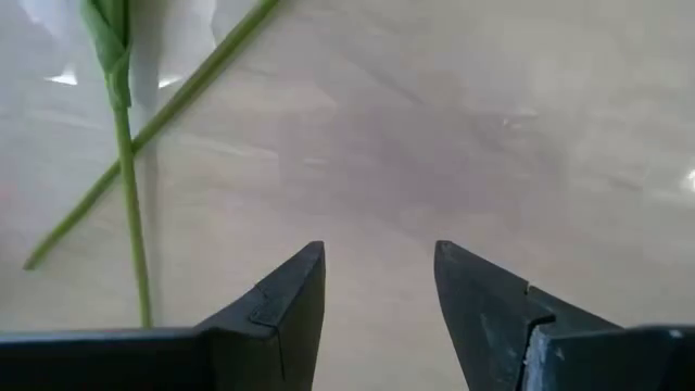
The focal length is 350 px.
Needed: the hand-frame displacement taking the fingertips to the green stem at (211, 68). Answer: 6.0 centimeters left; 5.4 centimeters up; 3.4 centimeters forward
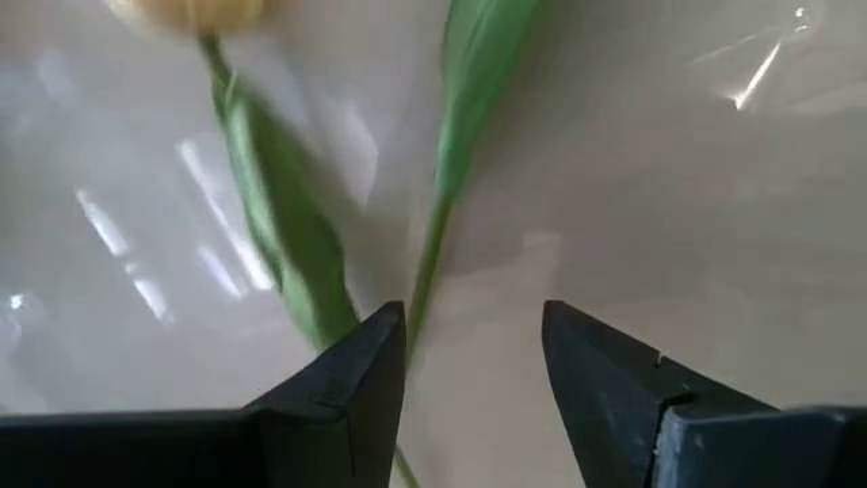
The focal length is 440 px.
Needed: the hand-frame displacement taking the fingertips to the leaf at (293, 235). Answer: 5.0 centimeters left; 1.6 centimeters up; 1.6 centimeters forward
